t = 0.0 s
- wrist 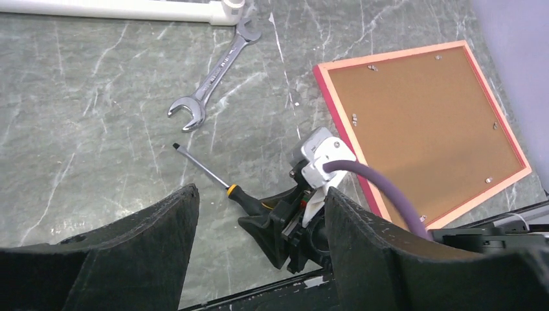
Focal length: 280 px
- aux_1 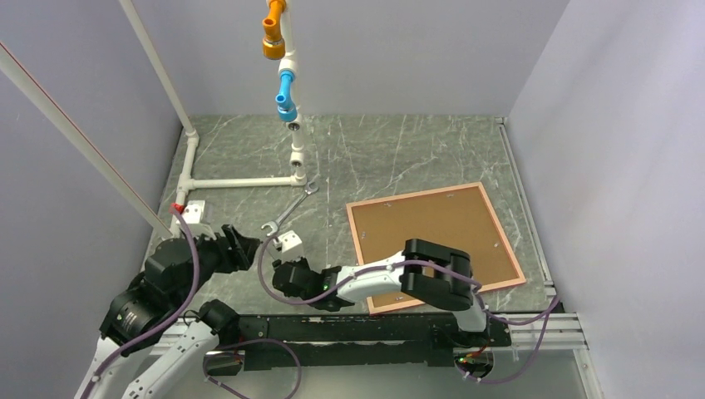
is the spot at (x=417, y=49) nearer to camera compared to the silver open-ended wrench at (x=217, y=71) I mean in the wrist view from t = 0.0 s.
nope
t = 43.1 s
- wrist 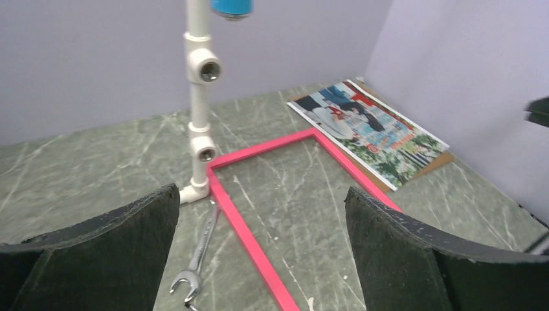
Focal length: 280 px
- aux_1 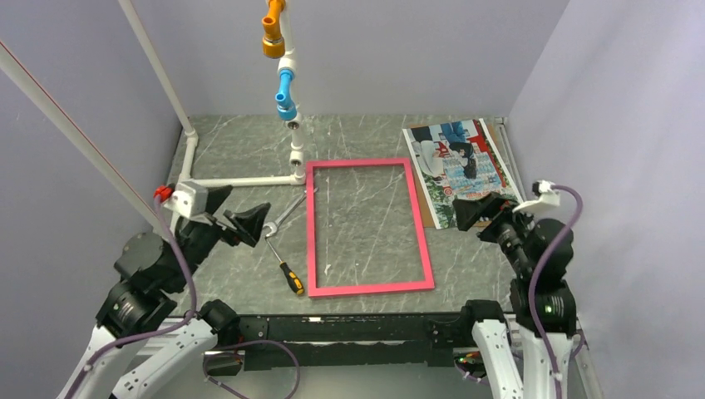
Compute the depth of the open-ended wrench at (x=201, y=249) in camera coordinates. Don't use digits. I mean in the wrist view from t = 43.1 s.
four hundred ninety-seven millimetres
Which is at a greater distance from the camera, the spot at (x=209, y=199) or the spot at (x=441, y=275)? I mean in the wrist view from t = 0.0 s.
the spot at (x=209, y=199)
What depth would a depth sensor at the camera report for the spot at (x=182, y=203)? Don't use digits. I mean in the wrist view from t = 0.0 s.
one hundred eighteen millimetres
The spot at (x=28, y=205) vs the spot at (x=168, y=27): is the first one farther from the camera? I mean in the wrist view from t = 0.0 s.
nope
